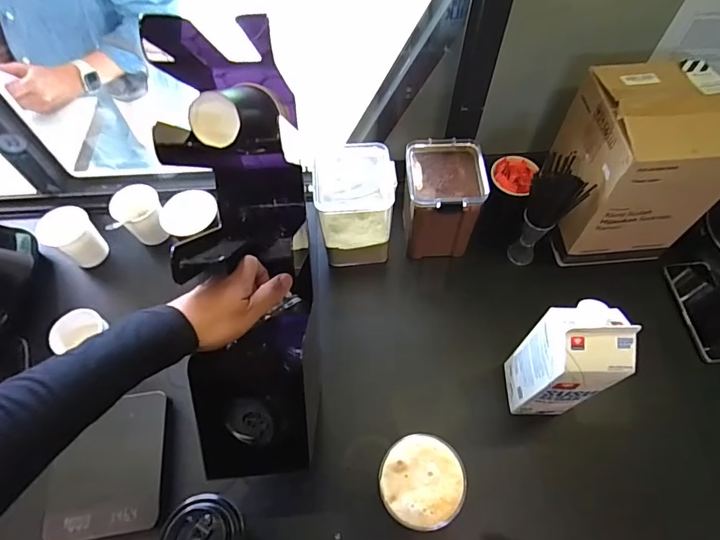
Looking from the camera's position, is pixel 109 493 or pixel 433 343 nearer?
pixel 109 493

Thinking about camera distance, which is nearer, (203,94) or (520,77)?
(203,94)

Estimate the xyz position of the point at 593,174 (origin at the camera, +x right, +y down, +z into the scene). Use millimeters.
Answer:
(314, -128, 573)

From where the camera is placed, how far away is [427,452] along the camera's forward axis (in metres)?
0.481

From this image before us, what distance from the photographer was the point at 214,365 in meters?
0.527

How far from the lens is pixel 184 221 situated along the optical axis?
0.669 meters

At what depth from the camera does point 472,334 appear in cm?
66.8

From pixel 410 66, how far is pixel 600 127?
264mm

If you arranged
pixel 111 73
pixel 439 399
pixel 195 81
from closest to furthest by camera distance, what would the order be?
pixel 195 81 < pixel 439 399 < pixel 111 73

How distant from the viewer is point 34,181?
78.1 cm

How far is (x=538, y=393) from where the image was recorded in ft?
1.613

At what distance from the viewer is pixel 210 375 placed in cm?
51.7

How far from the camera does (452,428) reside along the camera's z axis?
602mm

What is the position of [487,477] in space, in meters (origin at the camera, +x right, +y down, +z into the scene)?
(0.167, 0.271, 0.566)

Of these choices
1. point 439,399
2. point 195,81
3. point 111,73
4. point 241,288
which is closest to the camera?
point 241,288

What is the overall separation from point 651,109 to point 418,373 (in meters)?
0.457

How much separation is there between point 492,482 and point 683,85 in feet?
1.834

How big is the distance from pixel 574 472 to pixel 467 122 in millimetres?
515

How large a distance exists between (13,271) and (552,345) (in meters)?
0.719

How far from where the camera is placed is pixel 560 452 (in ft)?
1.930

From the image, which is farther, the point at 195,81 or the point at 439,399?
the point at 439,399

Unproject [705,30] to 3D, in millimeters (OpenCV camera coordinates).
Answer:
(490, -340, 596)

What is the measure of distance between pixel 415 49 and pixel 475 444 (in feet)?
1.749
